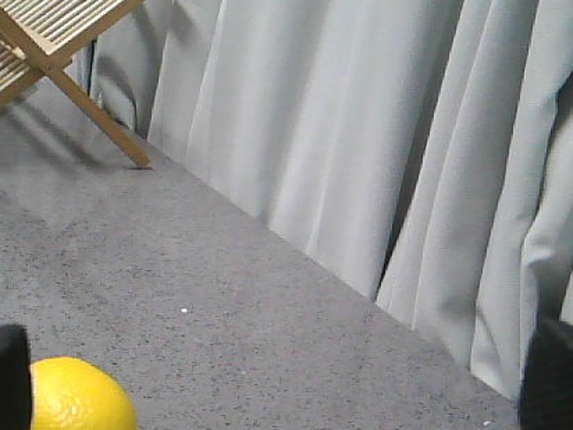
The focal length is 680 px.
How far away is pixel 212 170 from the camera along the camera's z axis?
2.968ft

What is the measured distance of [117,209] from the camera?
78.2 cm

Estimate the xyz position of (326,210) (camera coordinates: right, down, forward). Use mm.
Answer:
(43, -5, 743)

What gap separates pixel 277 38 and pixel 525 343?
0.430 m

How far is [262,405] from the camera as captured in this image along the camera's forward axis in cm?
51.1

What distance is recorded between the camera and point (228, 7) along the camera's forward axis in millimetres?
821

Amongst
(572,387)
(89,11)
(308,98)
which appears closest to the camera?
(572,387)

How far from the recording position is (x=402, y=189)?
685 millimetres

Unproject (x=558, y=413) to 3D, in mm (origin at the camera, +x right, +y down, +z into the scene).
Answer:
(42, 31, 109)

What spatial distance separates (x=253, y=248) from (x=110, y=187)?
0.210m

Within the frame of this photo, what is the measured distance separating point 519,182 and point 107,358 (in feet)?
1.135

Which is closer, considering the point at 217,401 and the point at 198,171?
the point at 217,401

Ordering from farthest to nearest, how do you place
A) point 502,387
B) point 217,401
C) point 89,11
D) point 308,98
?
1. point 89,11
2. point 308,98
3. point 502,387
4. point 217,401

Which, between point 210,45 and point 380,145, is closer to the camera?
point 380,145

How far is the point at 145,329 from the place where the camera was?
572mm

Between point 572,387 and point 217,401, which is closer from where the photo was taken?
point 572,387

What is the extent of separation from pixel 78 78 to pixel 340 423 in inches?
33.98

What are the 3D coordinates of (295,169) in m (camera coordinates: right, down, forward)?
(0.011, -0.054, 0.797)

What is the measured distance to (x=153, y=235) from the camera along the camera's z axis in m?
0.736

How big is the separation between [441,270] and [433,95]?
17.0cm

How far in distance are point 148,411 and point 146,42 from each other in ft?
2.209

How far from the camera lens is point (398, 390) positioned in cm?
56.5

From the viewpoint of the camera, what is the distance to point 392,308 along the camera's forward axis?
2.225 feet
